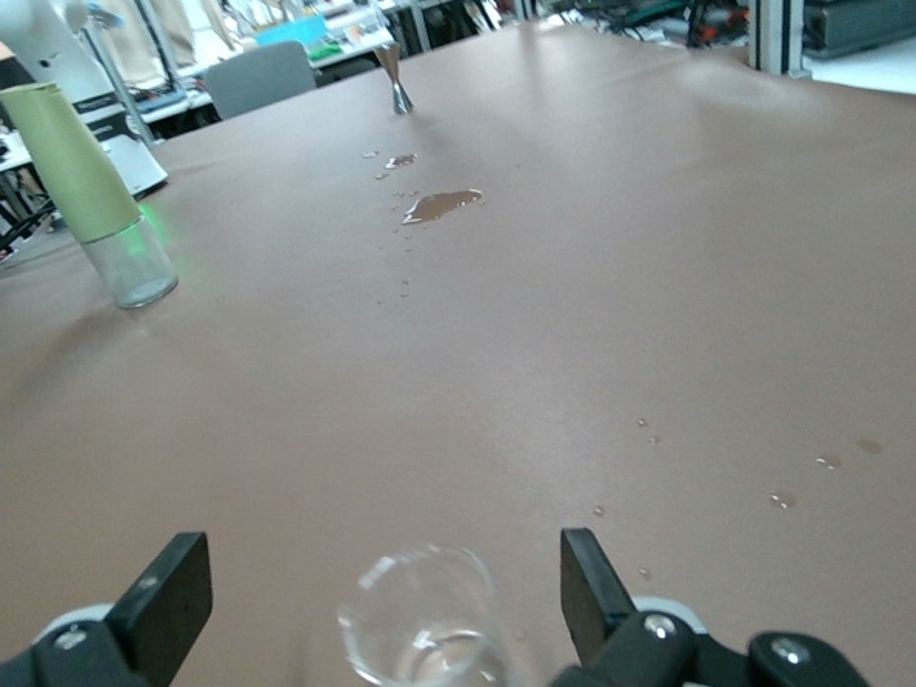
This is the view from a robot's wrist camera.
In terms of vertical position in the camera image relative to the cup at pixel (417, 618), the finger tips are further up.
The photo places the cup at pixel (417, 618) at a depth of 250 millimeters.
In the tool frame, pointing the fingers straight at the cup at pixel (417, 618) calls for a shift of 8 millimeters right and 76 millimeters down.
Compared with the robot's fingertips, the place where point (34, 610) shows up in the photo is lower.
